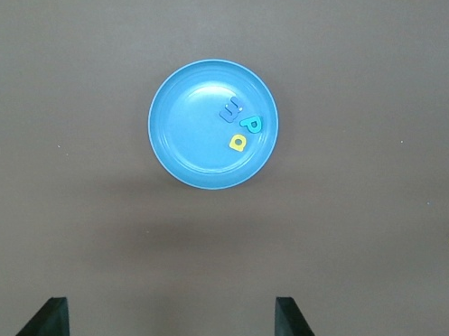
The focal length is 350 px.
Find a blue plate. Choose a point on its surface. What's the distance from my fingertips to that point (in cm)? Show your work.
Where the fingertips would meet: at (173, 305), depth: about 16.4 cm
Blue plate: at (213, 118), depth: about 54.7 cm
Forward = object depth - fingertip depth = 54.7 - 16.4 = 38.3 cm
Right of the fingertips: about 3.9 cm
Down from the fingertips: about -14.7 cm
Total distance = sqrt(forward^2 + right^2 + down^2) = sqrt(38.3^2 + 3.9^2 + (-14.7)^2) = 41.2 cm
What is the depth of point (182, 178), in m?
0.552
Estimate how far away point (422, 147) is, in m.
0.562
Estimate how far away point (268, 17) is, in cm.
52.1
